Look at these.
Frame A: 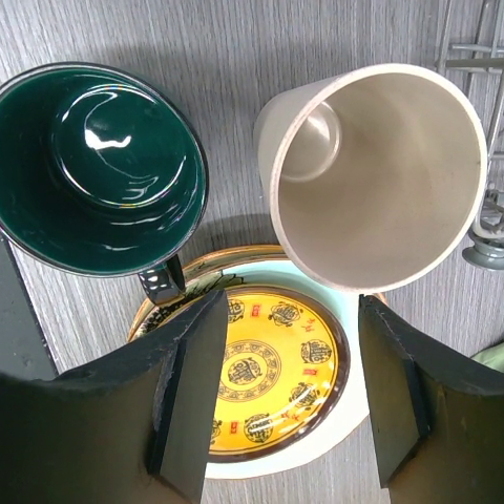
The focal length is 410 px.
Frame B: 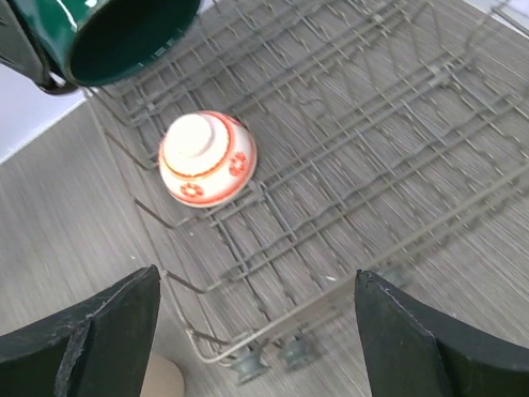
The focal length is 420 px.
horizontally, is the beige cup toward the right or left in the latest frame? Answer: left
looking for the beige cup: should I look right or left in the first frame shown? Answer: right
